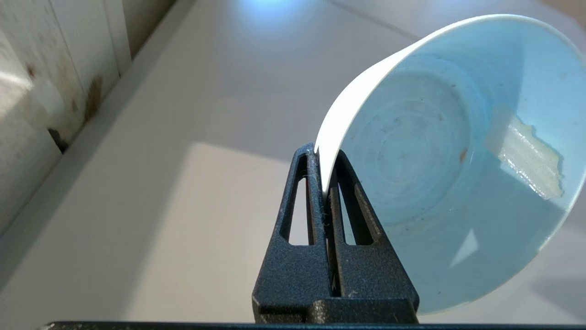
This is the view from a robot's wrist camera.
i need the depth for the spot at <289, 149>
22.1 cm

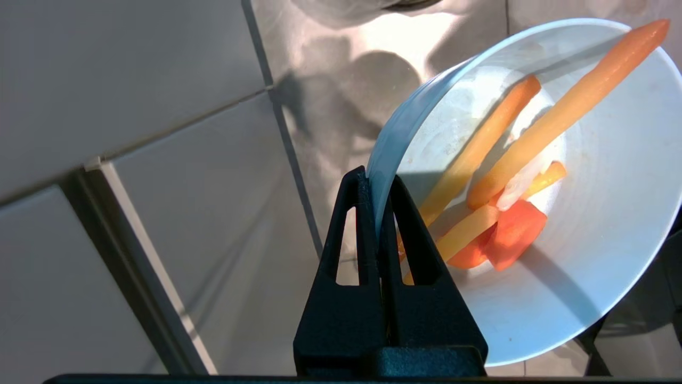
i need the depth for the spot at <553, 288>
14.6 cm

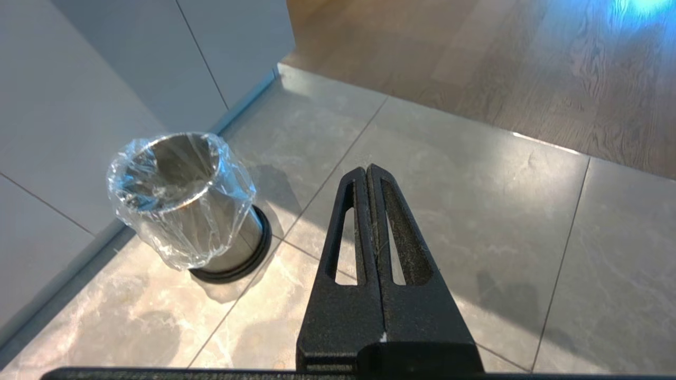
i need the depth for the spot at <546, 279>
71.0 cm

